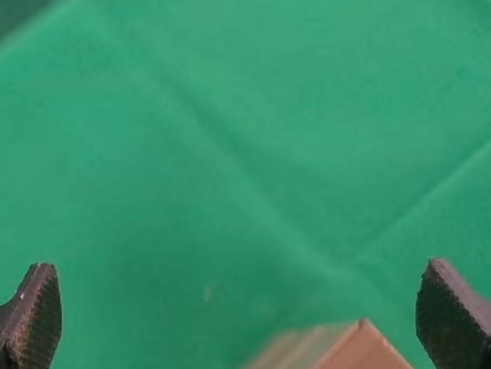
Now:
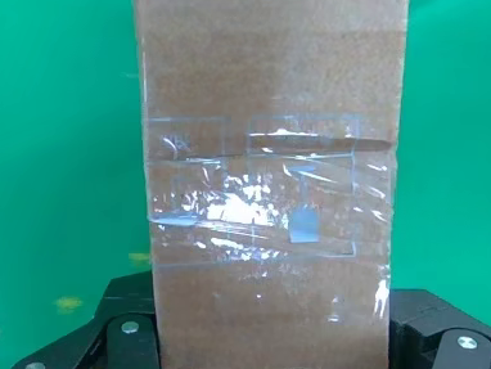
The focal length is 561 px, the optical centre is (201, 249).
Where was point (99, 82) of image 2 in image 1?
[178, 305]
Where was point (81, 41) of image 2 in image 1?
[157, 275]
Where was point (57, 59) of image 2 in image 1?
[139, 295]
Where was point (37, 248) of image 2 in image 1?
out of view
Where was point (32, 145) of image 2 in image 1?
out of view
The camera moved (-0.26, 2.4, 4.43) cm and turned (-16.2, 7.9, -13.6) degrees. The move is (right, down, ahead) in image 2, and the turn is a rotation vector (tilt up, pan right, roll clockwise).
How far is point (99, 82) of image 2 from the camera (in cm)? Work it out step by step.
In image 1: (178, 305)
Lens distortion: small
Without the rotation = (178, 305) rotated by (16.2, -7.9, 13.6) degrees = (105, 129)
Parallax in y = 129 - 82 = 47 px
Pixels from centre = 129 - 249 = -120 px
Depth = (focal length × move down - pixels from centre × move ahead) / parallax = (561 × 2.4 - (-120) × 4.43) / 47 = (1346.4 - (-531.6)) / 47 = 1878 / 47 = 40.0 cm
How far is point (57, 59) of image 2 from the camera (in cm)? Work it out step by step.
In image 1: (139, 295)
Lens distortion: small
Without the rotation = (139, 295) rotated by (16.2, -7.9, 13.6) degrees = (67, 109)
Parallax in y = 109 - 59 = 50 px
Pixels from centre = 109 - 249 = -140 px
Depth = (focal length × move down - pixels from centre × move ahead) / parallax = (561 × 2.4 - (-140) × 4.43) / 50 = (1346.4 - (-620.2)) / 50 = 1966.6 / 50 = 39.3 cm
